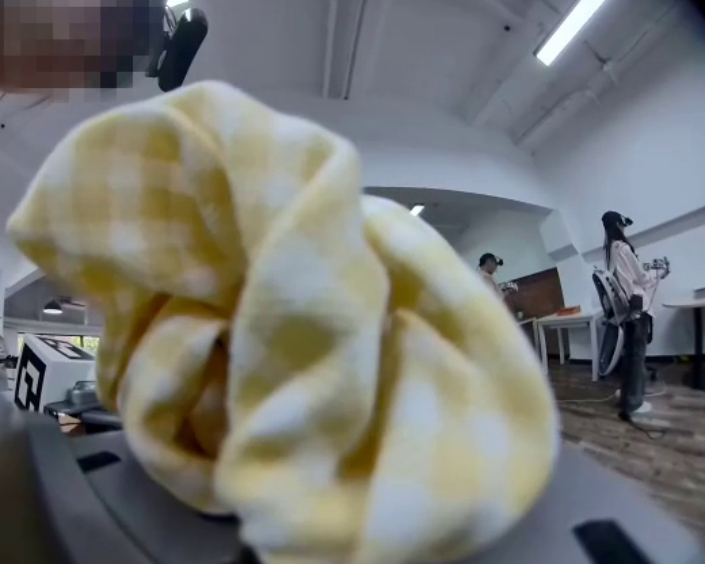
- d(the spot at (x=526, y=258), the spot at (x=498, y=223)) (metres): 0.77
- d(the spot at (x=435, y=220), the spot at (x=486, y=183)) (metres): 2.11
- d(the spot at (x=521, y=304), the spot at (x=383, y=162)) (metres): 2.92
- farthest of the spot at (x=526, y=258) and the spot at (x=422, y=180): spot at (x=526, y=258)
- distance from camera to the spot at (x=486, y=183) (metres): 1.71
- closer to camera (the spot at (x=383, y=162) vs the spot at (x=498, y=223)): spot at (x=383, y=162)
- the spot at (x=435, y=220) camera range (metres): 3.78
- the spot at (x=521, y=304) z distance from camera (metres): 2.69
